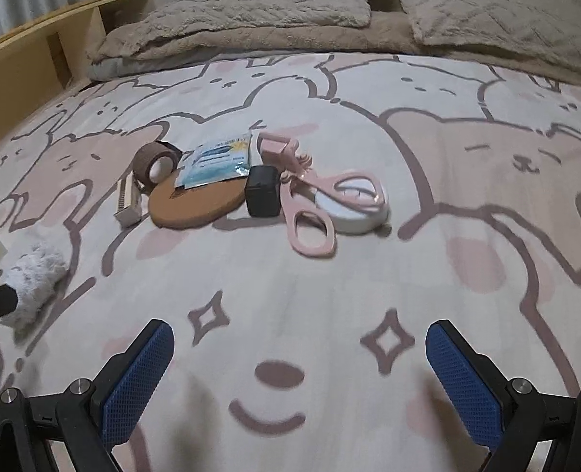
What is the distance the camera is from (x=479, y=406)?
0.203 feet

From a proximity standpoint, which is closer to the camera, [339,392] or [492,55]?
[339,392]

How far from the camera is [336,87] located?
0.382 meters

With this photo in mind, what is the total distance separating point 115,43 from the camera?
651 mm

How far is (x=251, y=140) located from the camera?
302 millimetres

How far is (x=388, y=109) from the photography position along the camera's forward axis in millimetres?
320

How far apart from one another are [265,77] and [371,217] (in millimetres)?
382

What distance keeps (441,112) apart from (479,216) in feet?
0.620

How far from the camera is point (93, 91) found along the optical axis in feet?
2.019

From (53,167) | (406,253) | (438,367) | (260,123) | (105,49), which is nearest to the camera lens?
(438,367)

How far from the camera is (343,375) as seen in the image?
128 mm

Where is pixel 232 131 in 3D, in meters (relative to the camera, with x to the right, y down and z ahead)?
(-0.068, -0.120, 0.327)

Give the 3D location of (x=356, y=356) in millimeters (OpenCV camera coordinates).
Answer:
(32, 59, 134)

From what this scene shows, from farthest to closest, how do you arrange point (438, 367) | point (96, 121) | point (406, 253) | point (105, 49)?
point (105, 49)
point (96, 121)
point (406, 253)
point (438, 367)

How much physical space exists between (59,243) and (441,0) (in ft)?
2.811

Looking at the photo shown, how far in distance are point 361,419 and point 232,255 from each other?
0.127 metres

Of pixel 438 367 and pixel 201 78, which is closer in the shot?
pixel 438 367

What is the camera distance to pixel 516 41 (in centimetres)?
42.6

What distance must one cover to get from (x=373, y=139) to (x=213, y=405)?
26.1cm

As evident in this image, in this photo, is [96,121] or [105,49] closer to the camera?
[96,121]

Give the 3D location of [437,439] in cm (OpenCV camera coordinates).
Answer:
(6.4, 9.0, 9.6)

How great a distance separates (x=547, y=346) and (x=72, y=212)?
1.427ft

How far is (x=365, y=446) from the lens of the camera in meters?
0.102
